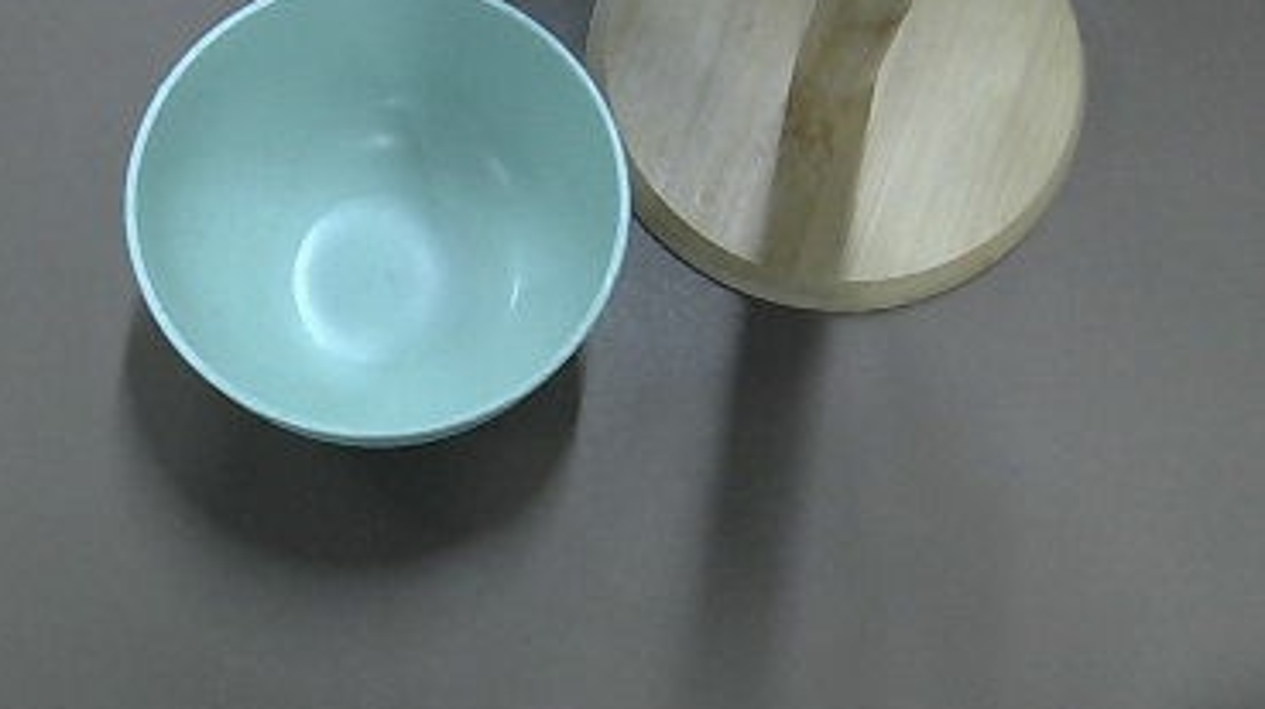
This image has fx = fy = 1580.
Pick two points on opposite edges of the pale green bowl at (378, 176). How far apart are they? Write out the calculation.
True span: about 13.2 cm
Opposite edges: (128, 208), (625, 208)
Apparent span = 625 - 128 = 497 px
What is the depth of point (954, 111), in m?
0.472
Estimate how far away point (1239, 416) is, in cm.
46.4
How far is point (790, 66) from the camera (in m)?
0.476
